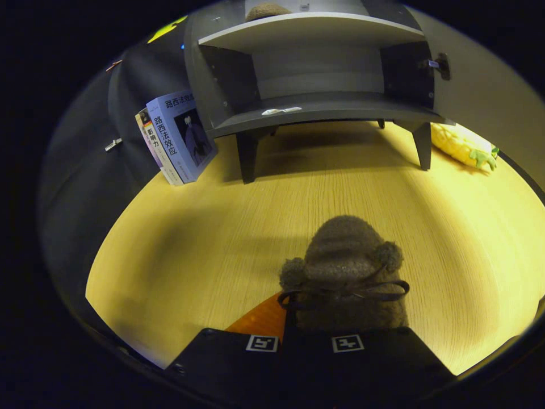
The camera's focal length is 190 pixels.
If you stretched a string from the wooden floor at (215, 227) straight to the grey shoe cabinet at (311, 108), how long would it be? Approximately 9.5 inches.
If you stretched a string from the spot at pixel (155, 232) straight to the spot at pixel (341, 191), how long would it be? Approximately 13.5 inches.
If you stretched a string from the spot at pixel (184, 324) straight to the spot at pixel (379, 199), how long would it be? Approximately 12.3 inches.
If you stretched a string from the spot at pixel (256, 276) straight to the spot at pixel (155, 187), how long would it be? Approximately 18.8 inches.
Need the farther of the grey shoe cabinet at (311, 108) and the wooden floor at (215, 227) from the camera. The wooden floor.
